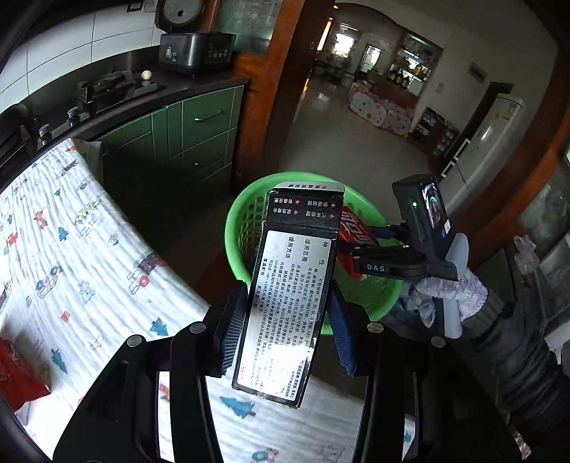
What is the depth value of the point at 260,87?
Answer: Looks like 80.3 cm.
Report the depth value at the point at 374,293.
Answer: Estimated at 30.1 cm.
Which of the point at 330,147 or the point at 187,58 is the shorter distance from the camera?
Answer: It looks like the point at 187,58 is nearer.
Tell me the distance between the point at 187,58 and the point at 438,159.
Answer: Somewhere around 394.7 cm.
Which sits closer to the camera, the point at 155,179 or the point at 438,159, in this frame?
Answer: The point at 155,179 is the nearer one.
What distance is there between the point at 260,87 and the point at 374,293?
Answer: 90.5 cm
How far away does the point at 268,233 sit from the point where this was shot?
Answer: Depth: 13.2 cm.
